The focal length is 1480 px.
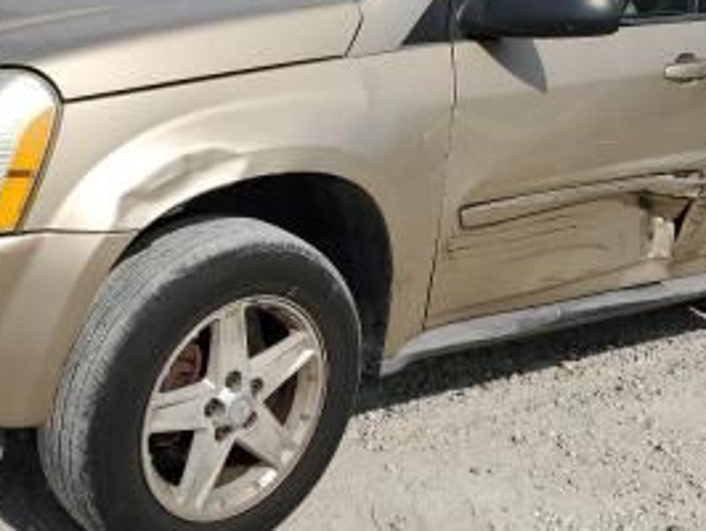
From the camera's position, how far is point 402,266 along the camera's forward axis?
3533 millimetres

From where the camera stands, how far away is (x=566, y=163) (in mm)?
3819

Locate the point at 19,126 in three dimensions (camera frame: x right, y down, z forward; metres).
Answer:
(-0.64, -0.27, 2.83)

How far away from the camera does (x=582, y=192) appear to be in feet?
12.8

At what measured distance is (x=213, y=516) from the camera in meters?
3.31

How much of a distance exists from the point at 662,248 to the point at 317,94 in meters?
1.47

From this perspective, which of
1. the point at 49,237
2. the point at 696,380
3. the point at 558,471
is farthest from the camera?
the point at 696,380

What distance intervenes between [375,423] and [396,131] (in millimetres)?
1113

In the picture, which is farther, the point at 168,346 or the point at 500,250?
the point at 500,250

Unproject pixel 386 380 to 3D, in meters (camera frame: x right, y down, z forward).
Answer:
(0.10, 0.35, 4.55)

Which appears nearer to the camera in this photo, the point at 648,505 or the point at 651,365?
the point at 648,505

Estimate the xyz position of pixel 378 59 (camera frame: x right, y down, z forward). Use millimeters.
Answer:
(58, -473, 3378)

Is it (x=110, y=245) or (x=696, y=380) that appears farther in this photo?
(x=696, y=380)

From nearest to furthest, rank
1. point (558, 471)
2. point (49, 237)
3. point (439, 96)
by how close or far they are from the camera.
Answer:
point (49, 237) < point (439, 96) < point (558, 471)

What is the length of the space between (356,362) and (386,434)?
739 millimetres

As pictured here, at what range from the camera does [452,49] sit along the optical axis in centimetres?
352

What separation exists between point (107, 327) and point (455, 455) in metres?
1.42

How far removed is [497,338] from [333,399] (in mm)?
615

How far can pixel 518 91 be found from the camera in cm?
364

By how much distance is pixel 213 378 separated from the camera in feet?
10.5

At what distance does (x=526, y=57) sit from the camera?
12.0 ft

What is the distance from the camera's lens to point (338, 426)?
348 centimetres

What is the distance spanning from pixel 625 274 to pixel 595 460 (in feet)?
1.72
